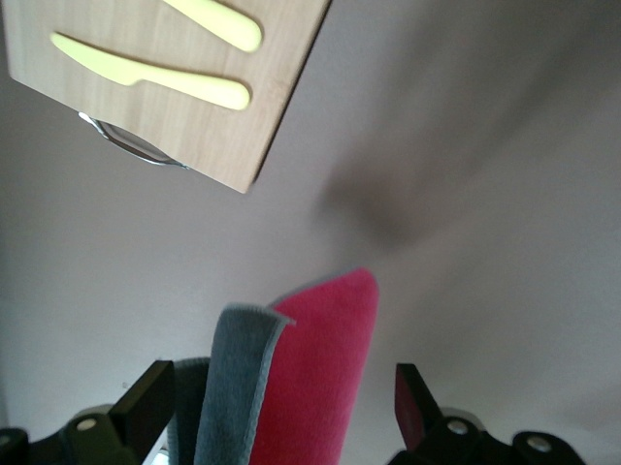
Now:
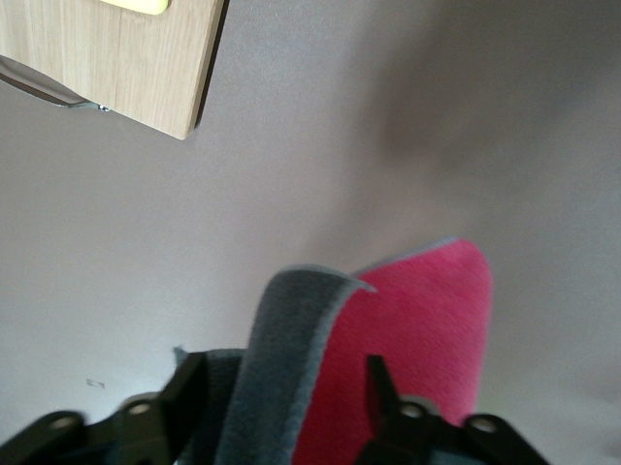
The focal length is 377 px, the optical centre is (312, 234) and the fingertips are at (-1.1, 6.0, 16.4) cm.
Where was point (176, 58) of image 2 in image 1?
[247, 137]
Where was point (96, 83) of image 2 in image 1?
[184, 150]
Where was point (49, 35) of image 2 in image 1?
[156, 116]
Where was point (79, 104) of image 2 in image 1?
[166, 162]
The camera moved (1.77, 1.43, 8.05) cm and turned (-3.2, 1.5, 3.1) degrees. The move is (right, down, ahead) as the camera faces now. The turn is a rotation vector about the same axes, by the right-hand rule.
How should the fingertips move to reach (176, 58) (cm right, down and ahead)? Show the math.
Match in image 1: (247, 137)
Lens distortion: small
With the camera's turn undone = (247, 137) rotated by (3.2, -1.5, -3.1) degrees = (230, 118)
Disparity in y = 118 - 58 = 60 px
Pixels from centre = 118 - 234 = -116 px
Depth = (focal length * move down - pixels from centre * move ahead) / disparity = (377 * 1.43 - (-116) * 8.05) / 60 = (539.11 - (-933.8)) / 60 = 1472.91 / 60 = 24.5 cm
Right of the camera: about -9.0 cm
Down from the camera: about -11.6 cm
From the fingertips = (right, down, depth) - fingertips = (-9.0, -11.6, 24.5) - (-1.1, 6.0, 16.4) = (-7.9, -17.6, 8.1) cm
If I closed now, would that point be between the fingertips? no
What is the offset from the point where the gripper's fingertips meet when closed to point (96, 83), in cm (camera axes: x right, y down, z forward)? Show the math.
Match in image 1: (184, 150)
Lens distortion: small
With the camera's turn undone = (184, 150) rotated by (3.2, -1.5, -3.1) degrees = (166, 134)
Disparity in x = 166 - 96 = 70 px
Pixels from centre = 166 - 312 = -146 px
Depth = (focal length * move right - pixels from centre * move ahead) / disparity = (377 * 1.77 - (-146) * 8.05) / 70 = (667.29 - (-1175.3)) / 70 = 1842.59 / 70 = 26.3 cm
Right of the camera: about -15.3 cm
Down from the camera: about -10.7 cm
From the fingertips = (right, down, depth) - fingertips = (-15.3, -10.7, 26.3) - (-1.1, 6.0, 16.4) = (-14.2, -16.7, 9.9) cm
If I closed now, would that point be between the fingertips? no
